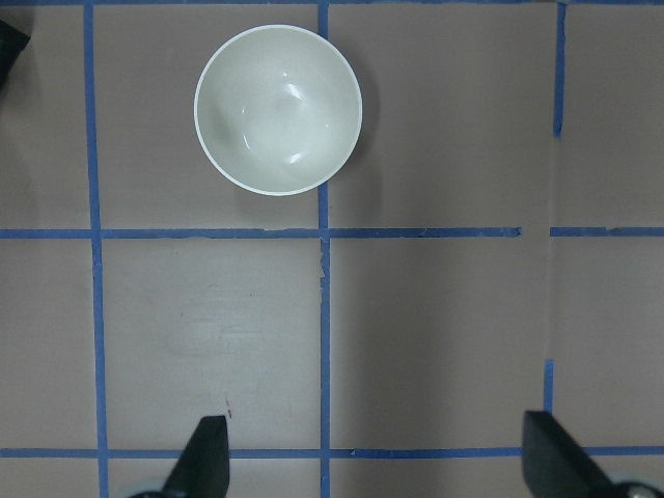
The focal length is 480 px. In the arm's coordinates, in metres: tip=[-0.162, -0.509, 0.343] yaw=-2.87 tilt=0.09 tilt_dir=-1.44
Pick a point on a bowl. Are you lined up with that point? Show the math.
Bowl: pixel (277, 101)
Going straight down, the gripper lands at: (345, 297)
Error right in the image ≈ -0.066 m
Error up in the image ≈ 0.205 m
Image right, in the arm's axes = (cos(yaw), sin(yaw)) = (cos(-2.87), sin(-2.87)) = (-0.963, -0.268)
Image up, in the arm's axes = (-sin(yaw), cos(yaw)) = (0.268, -0.963)
Move = error right · image right + error up · image up = -0.066 · (-0.963, -0.268) + 0.205 · (0.268, -0.963) = (0.118, -0.180) m
Target = tip + move = (-0.162, -0.509) + (0.118, -0.180) = (-0.044, -0.689) m
Length of the move = √(0.118² + (-0.180)²) = 0.215 m
Lined up (within 0.02 m)? 0.215 ≥ 0.02, so no
